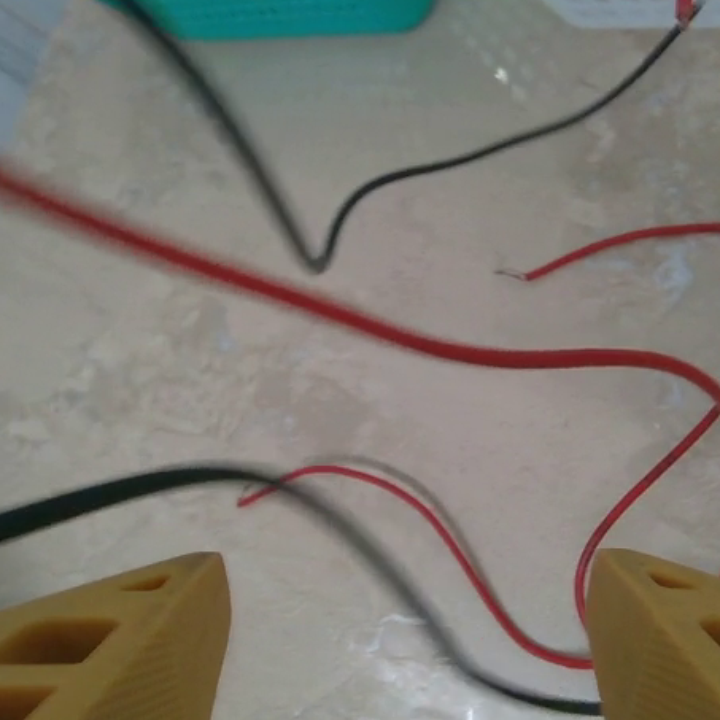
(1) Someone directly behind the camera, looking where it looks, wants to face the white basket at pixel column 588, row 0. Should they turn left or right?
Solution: right
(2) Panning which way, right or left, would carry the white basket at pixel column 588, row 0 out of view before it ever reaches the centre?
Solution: left
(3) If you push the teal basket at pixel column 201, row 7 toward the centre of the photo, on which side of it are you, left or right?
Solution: left
